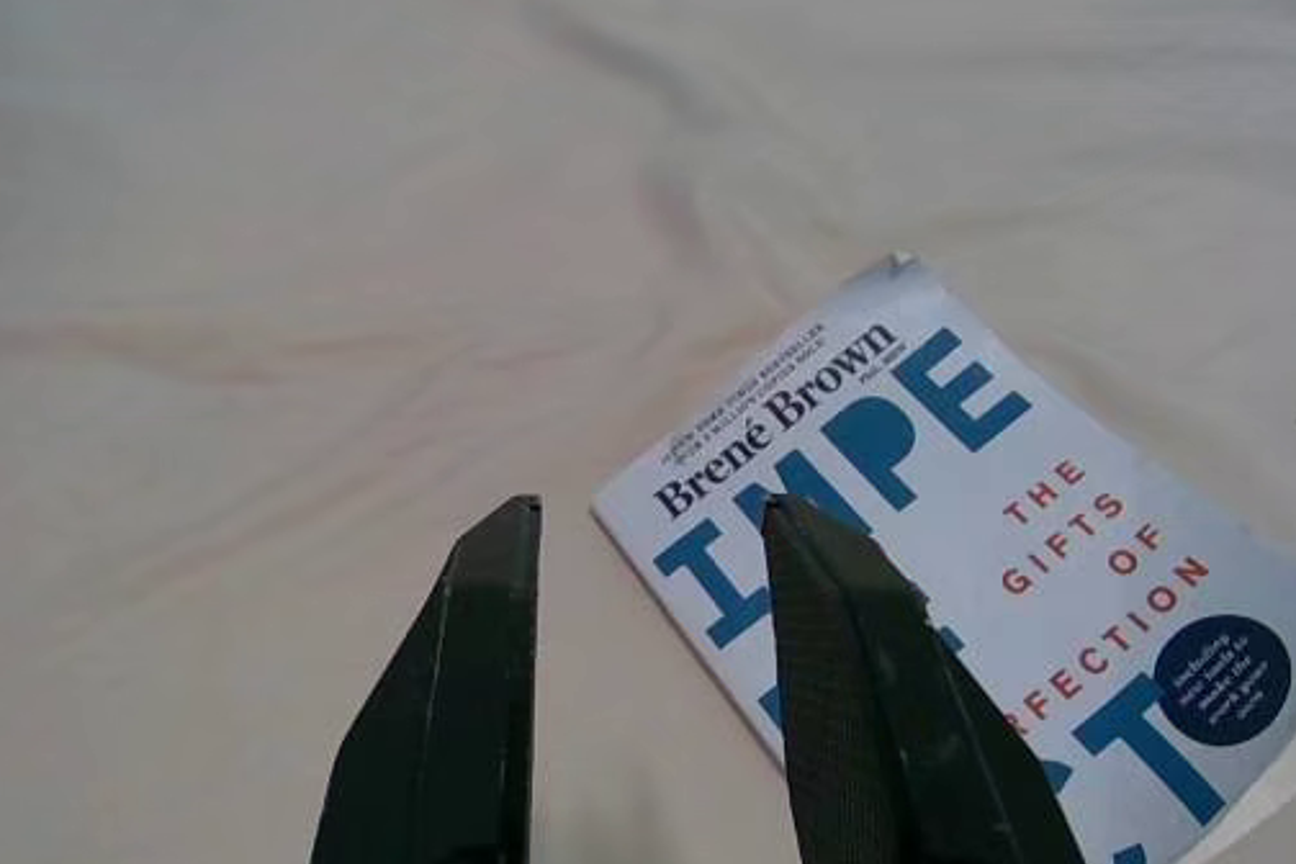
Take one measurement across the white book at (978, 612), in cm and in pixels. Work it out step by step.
True size ~ 18.8 cm
Edges: (713, 405), (1228, 807)
Size in the image = sqrt((1228 - 713)**2 + (807 - 405)**2) = 653 px
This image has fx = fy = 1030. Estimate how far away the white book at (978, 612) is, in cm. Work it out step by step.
Depth = focal length * true size / size in the image = 1030 * 18.8 / 653 = 29.7 cm
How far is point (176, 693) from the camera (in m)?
0.376
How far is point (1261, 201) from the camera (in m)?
0.383
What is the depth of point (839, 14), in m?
0.500
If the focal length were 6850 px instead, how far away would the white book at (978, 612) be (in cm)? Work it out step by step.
Depth = focal length * true size / size in the image = 6850 * 18.8 / 653 = 197.2 cm
